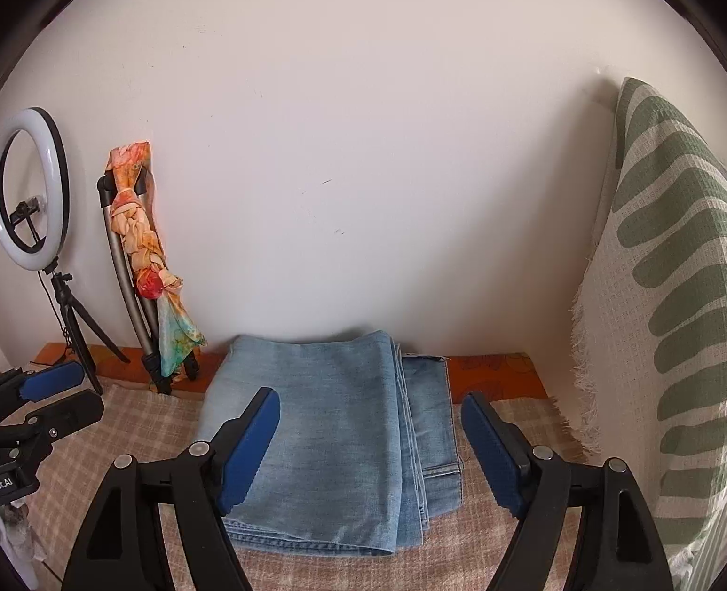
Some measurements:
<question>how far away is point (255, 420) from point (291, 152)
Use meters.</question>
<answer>approximately 0.242 m</answer>
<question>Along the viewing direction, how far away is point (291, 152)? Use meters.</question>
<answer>approximately 0.247 m</answer>
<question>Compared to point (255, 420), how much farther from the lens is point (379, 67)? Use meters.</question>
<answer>approximately 0.113 m</answer>
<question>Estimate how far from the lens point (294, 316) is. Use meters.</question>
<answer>approximately 0.352 m</answer>
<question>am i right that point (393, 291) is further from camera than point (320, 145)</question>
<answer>yes</answer>
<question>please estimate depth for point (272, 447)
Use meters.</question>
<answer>approximately 0.237 m</answer>
